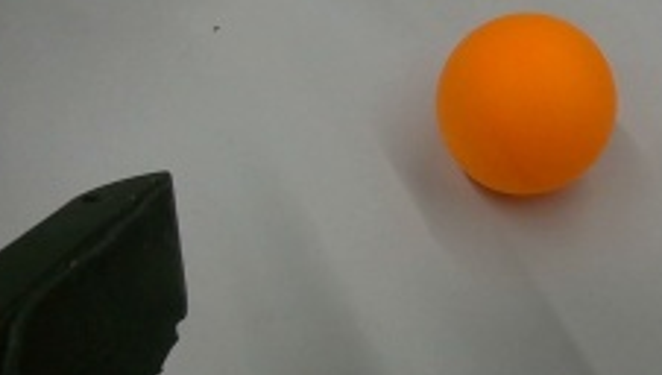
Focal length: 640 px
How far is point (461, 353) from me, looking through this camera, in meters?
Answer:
0.132 meters.
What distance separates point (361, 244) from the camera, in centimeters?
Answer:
14.6 centimeters.
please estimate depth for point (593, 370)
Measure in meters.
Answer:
0.127 meters.
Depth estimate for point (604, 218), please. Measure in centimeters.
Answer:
14.2 centimeters.
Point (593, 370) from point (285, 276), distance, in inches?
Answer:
2.7 inches.
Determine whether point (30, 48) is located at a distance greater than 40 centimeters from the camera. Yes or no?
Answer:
No.
